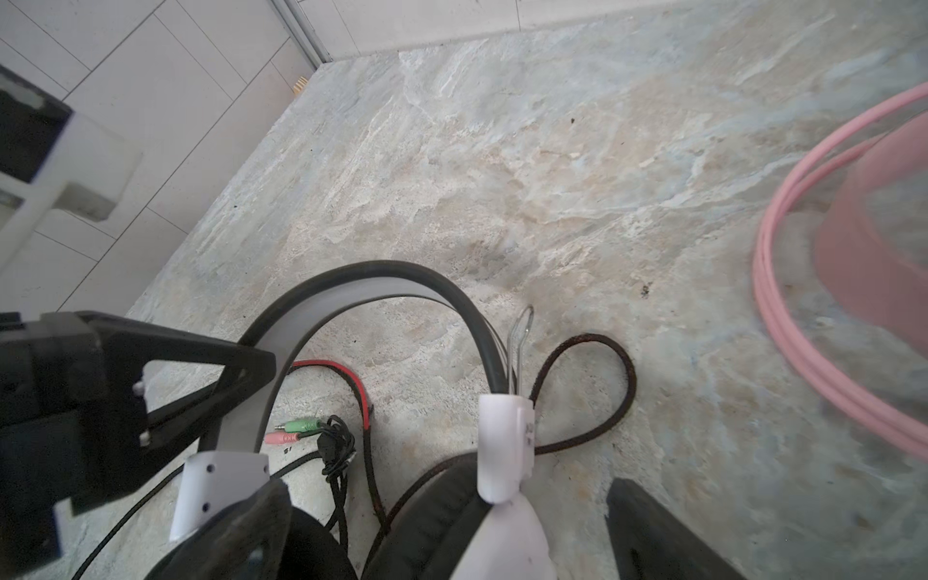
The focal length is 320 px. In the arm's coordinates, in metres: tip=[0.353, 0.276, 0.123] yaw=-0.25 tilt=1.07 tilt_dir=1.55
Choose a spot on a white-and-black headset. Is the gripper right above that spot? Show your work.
White-and-black headset: at (501, 441)
Going straight down, the gripper lands at: (446, 499)
Gap right in the picture ≈ 0.017 m
Gap up in the picture ≈ 0.016 m
Picture right, in the arm's axes = (cos(yaw), sin(yaw)) = (cos(-0.25), sin(-0.25)) = (0.969, -0.247)
Picture up, in the arm's axes = (-sin(yaw), cos(yaw)) = (0.247, 0.969)
Move = gap right × picture right + gap up × picture up = 0.017 × (0.969, -0.247) + 0.016 × (0.247, 0.969) = (0.020, 0.011) m
Goal = tip + move = (0.353, 0.276) + (0.020, 0.011) = (0.373, 0.287) m
Length of the move = √(0.020² + 0.011²) = 0.023 m
Lined up (within 0.02 m)? 0.023 ≥ 0.02, so no
